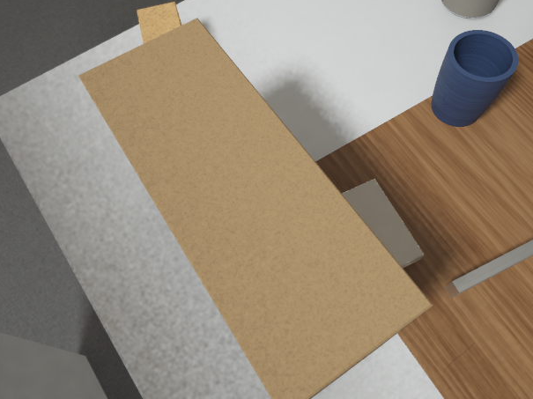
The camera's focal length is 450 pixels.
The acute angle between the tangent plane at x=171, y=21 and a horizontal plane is 0 degrees.
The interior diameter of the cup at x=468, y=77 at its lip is 0.04 m.
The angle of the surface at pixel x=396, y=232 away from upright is 90 degrees.
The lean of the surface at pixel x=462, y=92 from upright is 2 degrees.
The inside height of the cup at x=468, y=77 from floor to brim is 0.06 m.
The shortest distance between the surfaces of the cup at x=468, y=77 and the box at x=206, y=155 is 0.15 m.
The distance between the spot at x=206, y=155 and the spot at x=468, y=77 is 0.21 m.
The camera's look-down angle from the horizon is 65 degrees.
